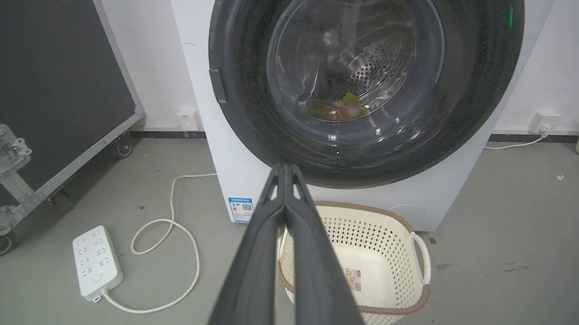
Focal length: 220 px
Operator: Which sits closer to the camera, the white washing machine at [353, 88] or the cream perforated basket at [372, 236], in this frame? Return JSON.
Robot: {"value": "white washing machine"}
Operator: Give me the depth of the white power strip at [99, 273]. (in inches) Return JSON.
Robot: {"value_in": 22.9}
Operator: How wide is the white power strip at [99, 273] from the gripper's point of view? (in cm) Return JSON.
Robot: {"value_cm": 11.0}
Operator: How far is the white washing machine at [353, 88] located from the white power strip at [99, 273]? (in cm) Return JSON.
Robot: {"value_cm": 80.4}
